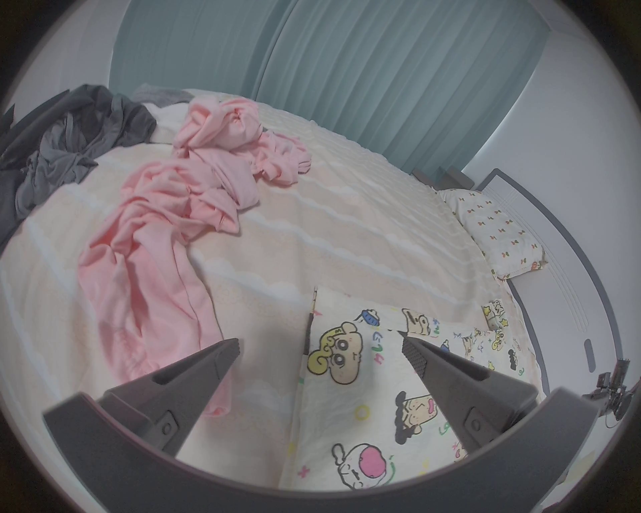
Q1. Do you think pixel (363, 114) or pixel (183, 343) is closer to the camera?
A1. pixel (183, 343)

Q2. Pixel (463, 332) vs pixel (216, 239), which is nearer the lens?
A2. pixel (216, 239)

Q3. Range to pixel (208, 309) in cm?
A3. 10.2 centimeters

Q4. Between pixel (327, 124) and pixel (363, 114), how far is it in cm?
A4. 25.1 centimeters

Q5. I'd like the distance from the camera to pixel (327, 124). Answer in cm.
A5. 99.0 centimeters

